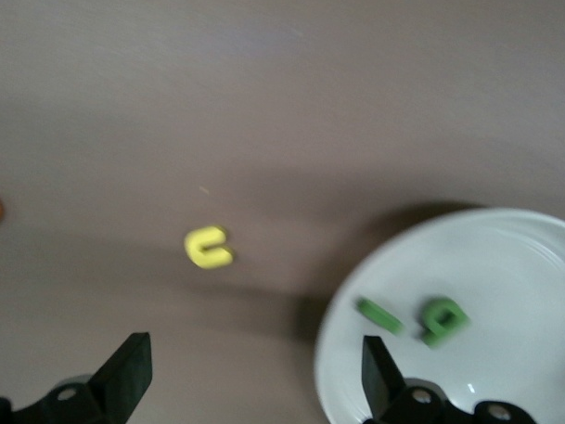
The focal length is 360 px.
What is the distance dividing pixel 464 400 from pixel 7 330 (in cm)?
31.9

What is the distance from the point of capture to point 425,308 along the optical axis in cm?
23.0

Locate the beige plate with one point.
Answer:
[504,266]

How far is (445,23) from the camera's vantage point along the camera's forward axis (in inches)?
7.66

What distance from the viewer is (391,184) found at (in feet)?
0.711

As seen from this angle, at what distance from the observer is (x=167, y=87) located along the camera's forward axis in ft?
0.669

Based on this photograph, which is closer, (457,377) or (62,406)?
(62,406)

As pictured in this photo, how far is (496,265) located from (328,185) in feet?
0.385

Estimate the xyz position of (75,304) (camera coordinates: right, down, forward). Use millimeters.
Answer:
(-138, 62, 238)

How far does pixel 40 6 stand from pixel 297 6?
0.139m

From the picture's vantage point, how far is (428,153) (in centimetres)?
21.2

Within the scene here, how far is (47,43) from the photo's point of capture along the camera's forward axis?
0.650ft

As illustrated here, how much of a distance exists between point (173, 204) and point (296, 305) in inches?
4.03

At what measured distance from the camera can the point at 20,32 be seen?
0.197 meters

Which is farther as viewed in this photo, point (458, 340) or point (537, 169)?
point (458, 340)

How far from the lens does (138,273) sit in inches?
9.15

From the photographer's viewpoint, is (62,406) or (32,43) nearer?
(62,406)

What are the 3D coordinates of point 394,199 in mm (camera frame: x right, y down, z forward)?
(68, -7, 219)
